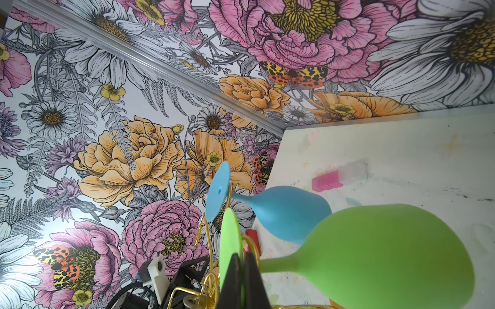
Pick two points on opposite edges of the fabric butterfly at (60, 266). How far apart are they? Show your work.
Actual size ≈ 12.9 cm
Edges: (49, 248), (69, 280)
Size in pixels = √((69 − 49)² + (280 − 248)²) = 38 px
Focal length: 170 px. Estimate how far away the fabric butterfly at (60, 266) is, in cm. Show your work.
Distance from the camera = focal length × actual size / size in pixels = 170 × 12.9 / 38 = 57.7 cm
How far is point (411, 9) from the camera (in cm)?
20.6
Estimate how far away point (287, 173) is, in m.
0.652
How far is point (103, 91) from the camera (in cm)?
58.6
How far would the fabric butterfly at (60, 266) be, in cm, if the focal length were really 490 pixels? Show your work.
Distance from the camera = focal length × actual size / size in pixels = 490 × 12.9 / 38 = 166.3 cm
